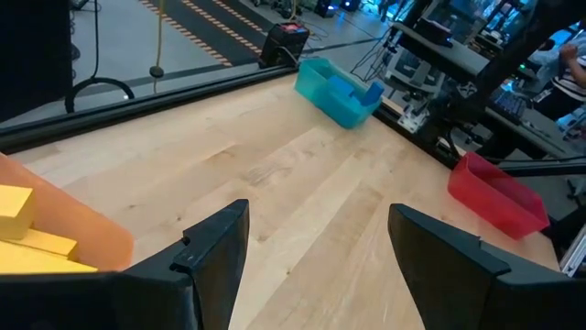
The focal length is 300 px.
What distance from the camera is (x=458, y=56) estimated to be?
3.899 ft

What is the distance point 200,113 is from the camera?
1.648 feet

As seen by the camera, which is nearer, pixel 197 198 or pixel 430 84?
pixel 197 198

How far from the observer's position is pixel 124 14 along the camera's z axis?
2.513 meters

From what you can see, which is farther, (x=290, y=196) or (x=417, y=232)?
(x=290, y=196)

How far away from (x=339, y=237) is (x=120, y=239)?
276 millimetres

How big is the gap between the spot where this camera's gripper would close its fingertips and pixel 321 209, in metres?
0.345

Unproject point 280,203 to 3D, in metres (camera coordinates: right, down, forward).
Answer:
(-0.021, 0.051, 0.425)

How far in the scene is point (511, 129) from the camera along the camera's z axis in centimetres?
106.8

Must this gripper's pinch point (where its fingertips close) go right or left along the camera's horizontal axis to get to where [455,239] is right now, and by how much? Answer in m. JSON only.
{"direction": "right", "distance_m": 0.031}

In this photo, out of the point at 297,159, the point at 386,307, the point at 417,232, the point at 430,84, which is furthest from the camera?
the point at 430,84

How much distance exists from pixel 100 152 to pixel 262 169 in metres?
0.215

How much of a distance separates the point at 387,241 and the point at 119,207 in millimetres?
367

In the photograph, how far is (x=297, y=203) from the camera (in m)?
0.439

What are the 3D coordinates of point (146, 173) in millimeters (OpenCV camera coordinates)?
(-186, 7, 370)

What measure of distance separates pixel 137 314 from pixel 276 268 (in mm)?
321

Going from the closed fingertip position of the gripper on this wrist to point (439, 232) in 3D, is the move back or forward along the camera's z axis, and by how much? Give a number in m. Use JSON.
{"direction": "back", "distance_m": 0.028}

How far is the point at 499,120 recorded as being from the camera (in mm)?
1080

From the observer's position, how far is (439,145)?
0.773 meters

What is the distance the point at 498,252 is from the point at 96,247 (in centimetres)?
29.4

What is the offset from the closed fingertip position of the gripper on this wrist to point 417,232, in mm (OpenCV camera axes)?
(26, 0, -22)

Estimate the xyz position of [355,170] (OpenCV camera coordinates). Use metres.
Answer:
(0.114, 0.006, 0.564)

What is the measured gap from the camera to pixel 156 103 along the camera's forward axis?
0.452 meters

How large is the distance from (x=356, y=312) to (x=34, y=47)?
5.107 feet

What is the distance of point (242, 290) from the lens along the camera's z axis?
31.1 cm

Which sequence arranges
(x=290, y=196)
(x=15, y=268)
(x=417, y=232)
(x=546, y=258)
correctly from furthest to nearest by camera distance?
1. (x=546, y=258)
2. (x=290, y=196)
3. (x=15, y=268)
4. (x=417, y=232)

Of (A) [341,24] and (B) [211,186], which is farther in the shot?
(A) [341,24]
